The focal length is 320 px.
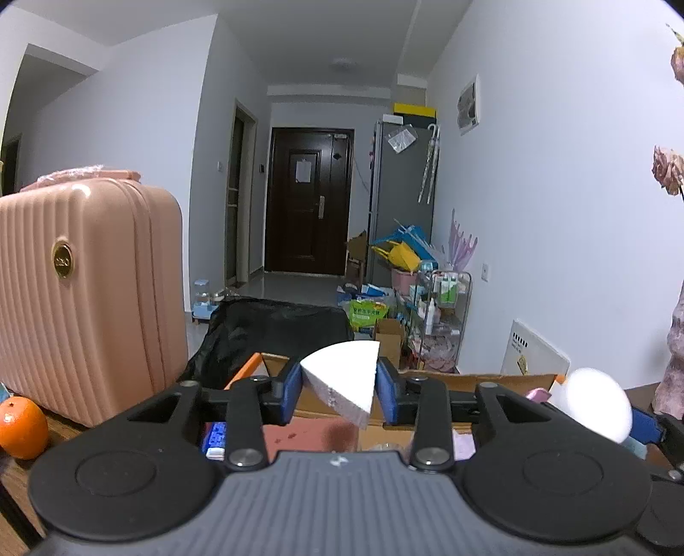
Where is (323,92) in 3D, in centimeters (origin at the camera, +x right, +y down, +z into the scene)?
(-22.9, -258.9, 372.0)

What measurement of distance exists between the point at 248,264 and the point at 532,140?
3.383m

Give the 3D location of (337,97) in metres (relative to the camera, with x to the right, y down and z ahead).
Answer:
(-0.047, -2.558, 3.823)

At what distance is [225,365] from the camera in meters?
0.978

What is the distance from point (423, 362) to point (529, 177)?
1225 millimetres

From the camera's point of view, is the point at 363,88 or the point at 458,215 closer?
the point at 458,215

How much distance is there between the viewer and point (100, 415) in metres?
0.205

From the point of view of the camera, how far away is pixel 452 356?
1.847 metres

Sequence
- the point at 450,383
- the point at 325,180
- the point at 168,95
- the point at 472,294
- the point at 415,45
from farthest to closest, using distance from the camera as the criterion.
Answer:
the point at 325,180
the point at 415,45
the point at 168,95
the point at 472,294
the point at 450,383

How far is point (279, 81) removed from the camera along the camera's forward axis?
142.13 inches

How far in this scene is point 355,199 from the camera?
4.360 meters

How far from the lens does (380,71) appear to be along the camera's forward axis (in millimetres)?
3139

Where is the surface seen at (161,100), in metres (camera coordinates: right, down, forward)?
(-1.482, -1.539, 2.020)

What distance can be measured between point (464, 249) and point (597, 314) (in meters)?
1.201

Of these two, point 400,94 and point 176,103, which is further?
point 400,94

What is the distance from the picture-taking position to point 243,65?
2715mm

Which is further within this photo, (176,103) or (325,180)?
(325,180)

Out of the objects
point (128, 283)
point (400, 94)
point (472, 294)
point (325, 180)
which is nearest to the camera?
point (128, 283)

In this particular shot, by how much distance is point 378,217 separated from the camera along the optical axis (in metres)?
2.684

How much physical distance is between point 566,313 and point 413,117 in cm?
233.7

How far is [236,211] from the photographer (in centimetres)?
357.8

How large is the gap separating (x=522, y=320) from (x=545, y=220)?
41.5cm

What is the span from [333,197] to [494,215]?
123.94 inches
